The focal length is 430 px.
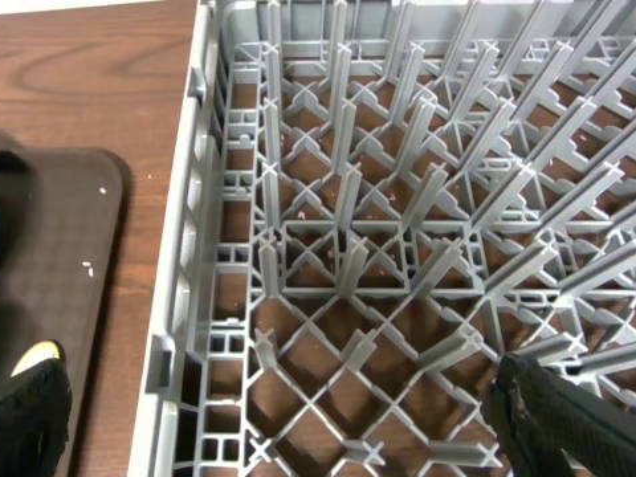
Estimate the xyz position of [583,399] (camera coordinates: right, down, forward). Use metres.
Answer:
(0.043, 0.027, 0.075)

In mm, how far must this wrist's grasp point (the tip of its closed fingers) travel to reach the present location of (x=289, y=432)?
210

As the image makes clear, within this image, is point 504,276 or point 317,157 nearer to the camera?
point 504,276

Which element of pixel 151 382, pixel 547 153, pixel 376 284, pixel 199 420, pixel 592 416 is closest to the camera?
pixel 592 416

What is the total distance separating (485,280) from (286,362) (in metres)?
0.155

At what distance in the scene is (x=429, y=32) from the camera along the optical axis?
414mm

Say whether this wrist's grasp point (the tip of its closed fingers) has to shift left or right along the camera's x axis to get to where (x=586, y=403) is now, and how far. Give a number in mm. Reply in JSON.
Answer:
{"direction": "right", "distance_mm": 54}

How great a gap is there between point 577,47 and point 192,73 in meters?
0.350

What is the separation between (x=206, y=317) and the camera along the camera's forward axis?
29.1cm

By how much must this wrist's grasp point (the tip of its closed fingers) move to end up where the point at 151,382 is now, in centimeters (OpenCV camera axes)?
(-7.1, 3.6, 10.9)

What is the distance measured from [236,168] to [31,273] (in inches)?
7.33

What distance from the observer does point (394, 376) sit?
0.303m

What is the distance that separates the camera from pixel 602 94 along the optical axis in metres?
0.375

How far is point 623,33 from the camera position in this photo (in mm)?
441

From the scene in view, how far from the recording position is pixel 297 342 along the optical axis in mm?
307

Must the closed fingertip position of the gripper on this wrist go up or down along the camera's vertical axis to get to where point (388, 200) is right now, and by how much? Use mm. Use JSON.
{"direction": "up", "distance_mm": 65}

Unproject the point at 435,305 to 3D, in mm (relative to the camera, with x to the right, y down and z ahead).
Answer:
(82, 48, 316)

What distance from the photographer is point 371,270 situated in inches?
12.81

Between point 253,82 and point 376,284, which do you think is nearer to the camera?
point 376,284

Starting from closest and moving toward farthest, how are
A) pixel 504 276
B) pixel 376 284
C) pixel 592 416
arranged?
pixel 592 416 < pixel 504 276 < pixel 376 284

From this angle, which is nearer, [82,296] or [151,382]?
[151,382]

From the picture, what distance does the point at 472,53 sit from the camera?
1.380 ft

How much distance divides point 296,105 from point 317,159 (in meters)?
0.057

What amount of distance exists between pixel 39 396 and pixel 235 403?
0.215 meters

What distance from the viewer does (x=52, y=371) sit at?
84mm

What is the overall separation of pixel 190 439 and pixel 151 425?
83 millimetres

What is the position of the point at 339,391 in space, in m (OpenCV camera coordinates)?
(0.014, 0.105, 0.298)
